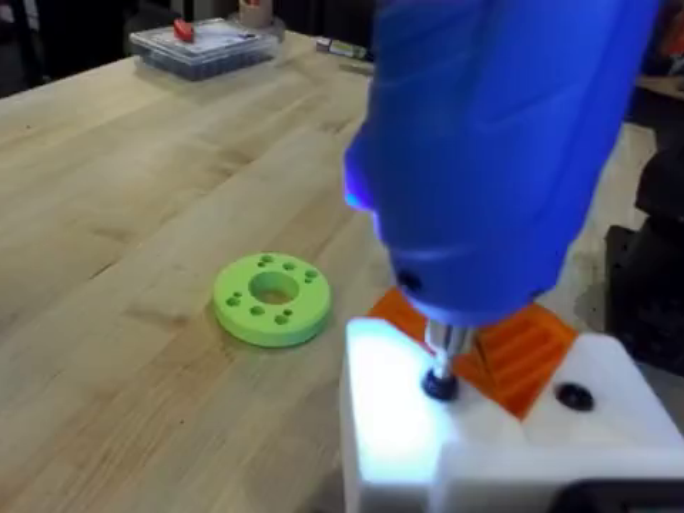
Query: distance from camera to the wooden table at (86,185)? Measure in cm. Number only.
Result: 49.3
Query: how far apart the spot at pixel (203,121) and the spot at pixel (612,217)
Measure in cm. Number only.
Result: 49.7
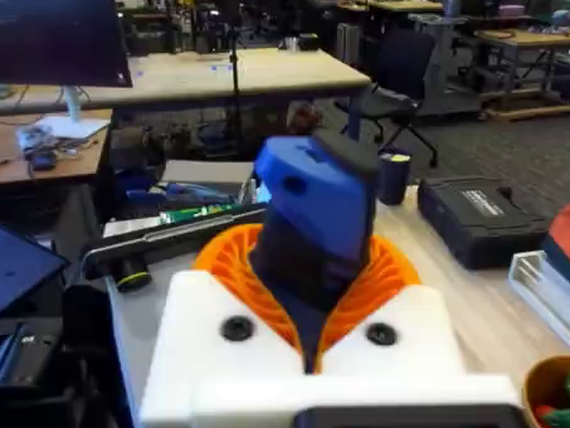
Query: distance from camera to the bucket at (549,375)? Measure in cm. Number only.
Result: 45.6
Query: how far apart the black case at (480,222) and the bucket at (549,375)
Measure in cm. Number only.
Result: 34.1
